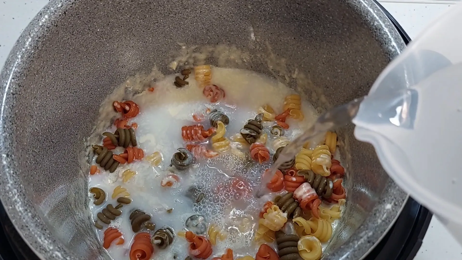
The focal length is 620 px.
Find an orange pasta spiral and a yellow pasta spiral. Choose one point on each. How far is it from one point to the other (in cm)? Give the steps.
Orange pasta spiral: at (307, 198), depth ≈ 41.9 cm
Yellow pasta spiral: at (314, 228), depth ≈ 41.2 cm
Gap across the image ≈ 1.9 cm
Depth gap = 41.9 - 41.2 = 0.7 cm
Straight-line distance = √(gap across the image² + depth gap²) = √(1.9² + 0.7²) = 2.0 cm
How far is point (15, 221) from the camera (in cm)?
34.7
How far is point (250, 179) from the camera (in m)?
0.459
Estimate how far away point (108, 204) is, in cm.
44.3
